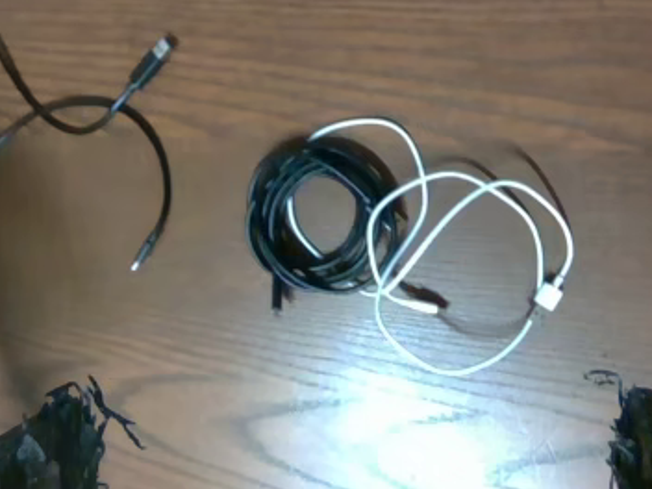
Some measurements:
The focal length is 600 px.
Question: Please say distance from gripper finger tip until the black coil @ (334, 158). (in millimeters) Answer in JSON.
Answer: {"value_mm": 321}

